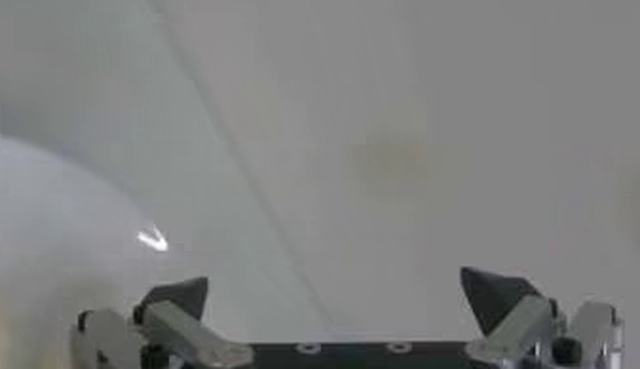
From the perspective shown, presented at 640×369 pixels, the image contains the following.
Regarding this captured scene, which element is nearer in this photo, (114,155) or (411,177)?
(114,155)

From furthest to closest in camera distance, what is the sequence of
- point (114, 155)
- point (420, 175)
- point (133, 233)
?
point (420, 175) → point (114, 155) → point (133, 233)

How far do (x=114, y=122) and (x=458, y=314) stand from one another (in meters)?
0.338

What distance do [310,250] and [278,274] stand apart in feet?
0.141

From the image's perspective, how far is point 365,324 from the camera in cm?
60.0

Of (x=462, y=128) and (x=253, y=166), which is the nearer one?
(x=462, y=128)

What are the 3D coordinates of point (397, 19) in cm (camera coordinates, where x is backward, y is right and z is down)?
(-54.7, 6.9, -14.5)

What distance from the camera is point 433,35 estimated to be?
0.537 m

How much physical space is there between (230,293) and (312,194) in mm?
132

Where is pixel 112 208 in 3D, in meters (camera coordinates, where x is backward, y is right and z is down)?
(-0.430, -0.143, 0.016)

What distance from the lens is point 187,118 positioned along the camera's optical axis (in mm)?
591

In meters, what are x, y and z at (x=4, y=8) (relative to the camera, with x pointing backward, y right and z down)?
(-0.471, -0.245, -0.136)

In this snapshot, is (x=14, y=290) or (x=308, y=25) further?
(x=308, y=25)

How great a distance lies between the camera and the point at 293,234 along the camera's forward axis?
0.611 m

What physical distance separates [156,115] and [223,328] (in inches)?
7.81

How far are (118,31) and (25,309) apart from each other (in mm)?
302

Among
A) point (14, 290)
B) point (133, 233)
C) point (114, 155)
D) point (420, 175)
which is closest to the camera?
point (14, 290)

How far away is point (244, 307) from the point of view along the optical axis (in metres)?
0.519

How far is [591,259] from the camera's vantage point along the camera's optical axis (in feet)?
1.692

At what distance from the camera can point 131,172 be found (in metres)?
0.494

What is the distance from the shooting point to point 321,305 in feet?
2.008

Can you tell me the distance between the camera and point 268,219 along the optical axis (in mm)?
614

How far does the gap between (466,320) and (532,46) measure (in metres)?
0.242
